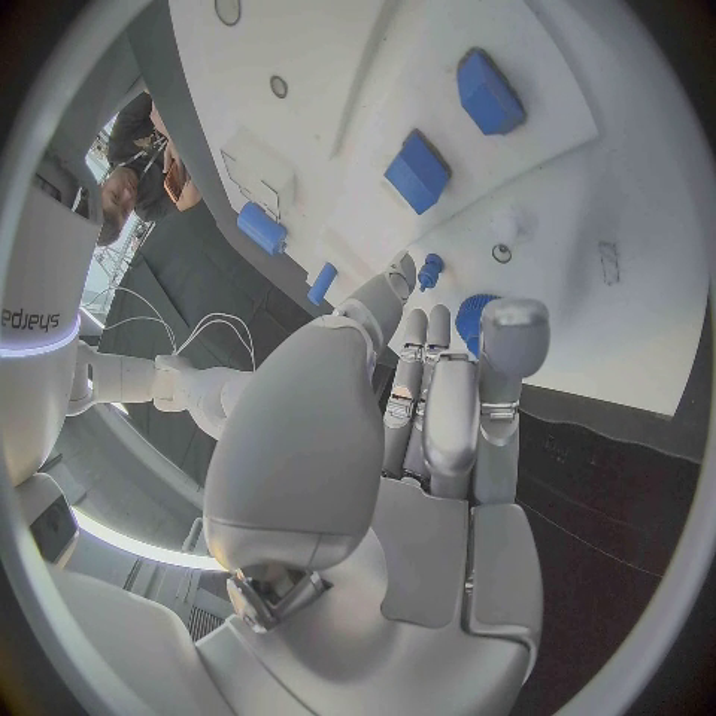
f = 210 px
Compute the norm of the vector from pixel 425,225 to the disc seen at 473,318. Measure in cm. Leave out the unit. 6.3
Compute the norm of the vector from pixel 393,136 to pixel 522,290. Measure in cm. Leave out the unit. 9.6
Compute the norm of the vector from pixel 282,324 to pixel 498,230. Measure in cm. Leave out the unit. 110.2
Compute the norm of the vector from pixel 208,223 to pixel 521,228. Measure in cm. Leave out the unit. 134.7
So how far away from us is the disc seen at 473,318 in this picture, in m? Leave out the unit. 0.129
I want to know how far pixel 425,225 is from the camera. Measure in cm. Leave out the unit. 10.0
